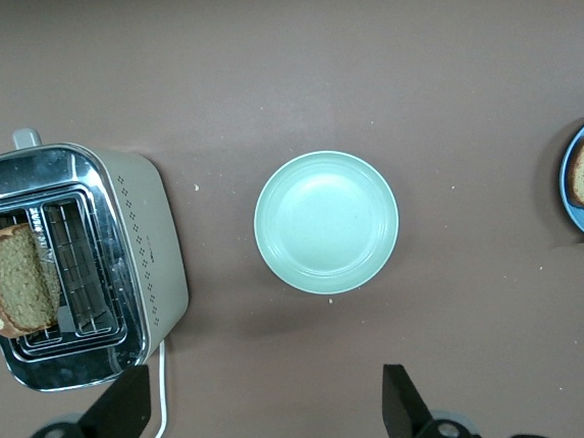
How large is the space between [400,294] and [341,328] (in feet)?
0.324

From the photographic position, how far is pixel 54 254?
38.9 centimetres

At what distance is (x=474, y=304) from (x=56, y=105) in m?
0.663

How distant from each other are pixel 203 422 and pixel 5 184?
16.95 inches

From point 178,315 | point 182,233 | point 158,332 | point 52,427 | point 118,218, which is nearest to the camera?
point 52,427

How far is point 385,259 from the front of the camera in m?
0.548

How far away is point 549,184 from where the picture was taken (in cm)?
56.1

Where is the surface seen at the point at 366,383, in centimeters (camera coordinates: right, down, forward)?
(11.2, 24.8, 58.9)

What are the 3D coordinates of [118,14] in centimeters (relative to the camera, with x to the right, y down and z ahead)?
(-23.7, -27.9, 53.8)

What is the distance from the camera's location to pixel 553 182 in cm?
56.1

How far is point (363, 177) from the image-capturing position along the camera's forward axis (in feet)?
1.786

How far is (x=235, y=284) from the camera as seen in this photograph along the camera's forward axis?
0.575 m

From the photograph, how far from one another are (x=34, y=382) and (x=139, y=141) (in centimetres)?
32.2

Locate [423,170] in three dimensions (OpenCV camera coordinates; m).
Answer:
(0.186, -0.068, 0.559)

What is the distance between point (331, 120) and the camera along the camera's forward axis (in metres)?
0.552

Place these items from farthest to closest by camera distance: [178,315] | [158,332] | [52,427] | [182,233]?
[182,233], [178,315], [158,332], [52,427]

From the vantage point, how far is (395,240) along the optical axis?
0.569 m

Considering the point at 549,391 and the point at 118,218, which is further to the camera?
the point at 549,391

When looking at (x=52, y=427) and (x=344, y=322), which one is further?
(x=344, y=322)

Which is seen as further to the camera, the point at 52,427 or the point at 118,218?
the point at 118,218

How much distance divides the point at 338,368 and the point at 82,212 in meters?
0.413

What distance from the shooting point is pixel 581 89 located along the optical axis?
54.8 centimetres

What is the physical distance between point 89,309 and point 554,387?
657mm
